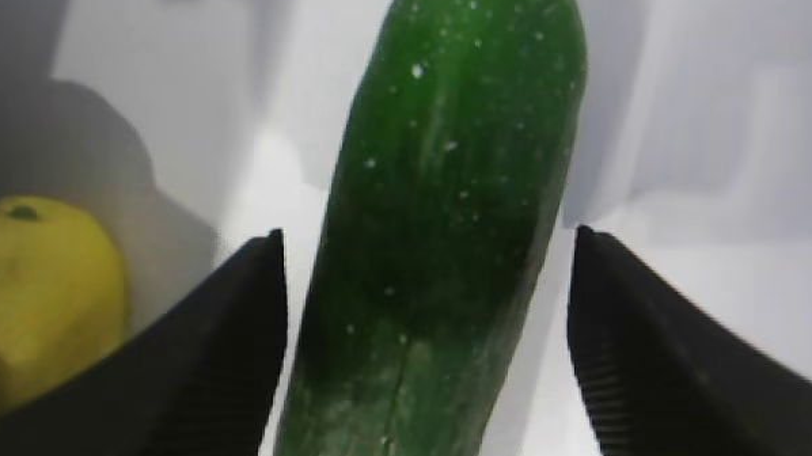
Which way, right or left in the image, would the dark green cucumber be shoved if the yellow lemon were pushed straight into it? right
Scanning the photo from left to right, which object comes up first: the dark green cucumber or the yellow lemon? the yellow lemon
